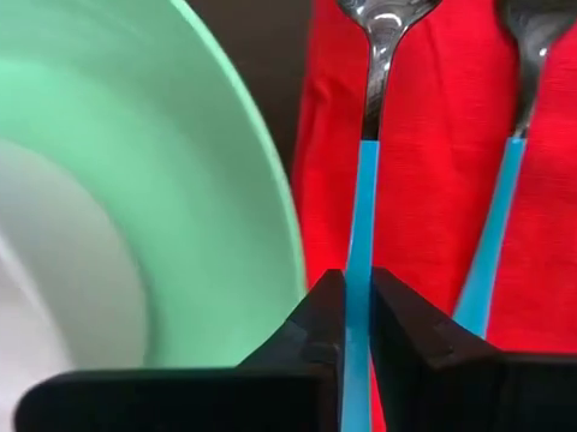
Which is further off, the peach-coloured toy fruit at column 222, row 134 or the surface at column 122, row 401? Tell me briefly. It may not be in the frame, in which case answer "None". None
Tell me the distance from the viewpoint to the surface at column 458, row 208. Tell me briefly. The surface at column 458, row 208 sits 0.132 m from the camera.
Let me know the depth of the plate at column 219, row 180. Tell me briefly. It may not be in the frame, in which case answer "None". The camera is separated from the plate at column 219, row 180 by 0.149 m.
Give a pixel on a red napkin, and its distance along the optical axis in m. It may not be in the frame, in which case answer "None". column 429, row 180, 0.132 m
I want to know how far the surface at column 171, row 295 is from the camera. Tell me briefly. The range from the camera to the surface at column 171, row 295 is 0.166 m.
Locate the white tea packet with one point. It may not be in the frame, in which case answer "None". None
